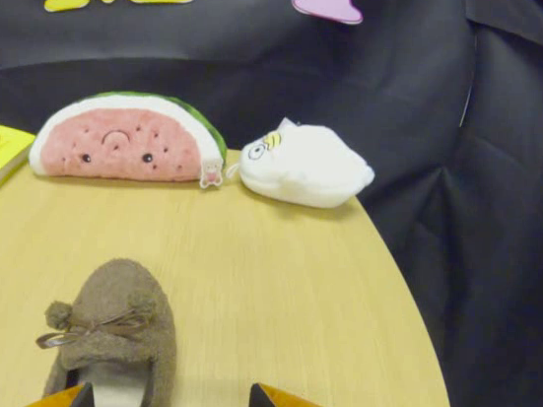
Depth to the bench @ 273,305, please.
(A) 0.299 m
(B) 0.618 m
(A) 0.299 m
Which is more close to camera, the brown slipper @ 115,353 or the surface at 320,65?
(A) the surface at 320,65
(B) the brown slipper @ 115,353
(B) the brown slipper @ 115,353
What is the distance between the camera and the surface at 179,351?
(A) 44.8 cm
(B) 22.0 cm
(B) 22.0 cm
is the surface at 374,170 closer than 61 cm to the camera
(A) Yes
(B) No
(B) No
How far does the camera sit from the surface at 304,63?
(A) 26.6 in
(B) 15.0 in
(A) 26.6 in
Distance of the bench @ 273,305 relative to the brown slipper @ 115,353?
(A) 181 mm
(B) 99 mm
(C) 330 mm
(A) 181 mm
